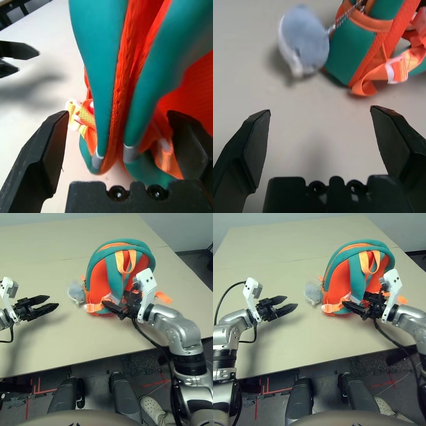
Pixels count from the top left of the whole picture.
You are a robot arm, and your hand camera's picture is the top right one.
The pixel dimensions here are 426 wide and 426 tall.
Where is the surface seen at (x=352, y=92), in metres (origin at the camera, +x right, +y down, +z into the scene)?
(0.053, -0.022, 0.288)

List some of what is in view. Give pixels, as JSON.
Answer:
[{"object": "charm", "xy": [304, 41]}]

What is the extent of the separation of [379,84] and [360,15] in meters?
0.14

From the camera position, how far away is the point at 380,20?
0.22m

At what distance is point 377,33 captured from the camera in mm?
226

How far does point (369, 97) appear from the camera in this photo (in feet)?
0.96

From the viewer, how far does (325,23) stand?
39.9 cm

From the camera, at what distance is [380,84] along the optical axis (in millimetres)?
323

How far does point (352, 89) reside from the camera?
275 millimetres

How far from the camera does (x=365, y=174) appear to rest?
0.20 metres

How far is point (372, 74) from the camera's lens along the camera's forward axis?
25.9cm

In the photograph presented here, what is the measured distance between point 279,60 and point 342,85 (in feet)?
0.36

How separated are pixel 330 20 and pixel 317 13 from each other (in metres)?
0.04

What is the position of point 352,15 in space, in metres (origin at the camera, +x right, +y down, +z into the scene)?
(0.041, -0.117, 0.226)
